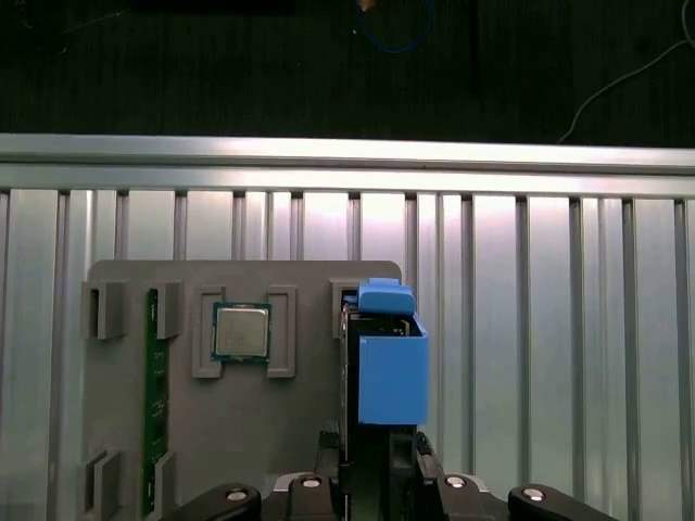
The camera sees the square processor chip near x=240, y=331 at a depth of 27cm.
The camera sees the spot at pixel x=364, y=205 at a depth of 30cm.
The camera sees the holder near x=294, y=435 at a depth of 28cm.
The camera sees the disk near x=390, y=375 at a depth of 13cm.
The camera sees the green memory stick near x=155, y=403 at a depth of 26cm.
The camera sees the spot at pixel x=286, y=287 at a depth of 28cm.
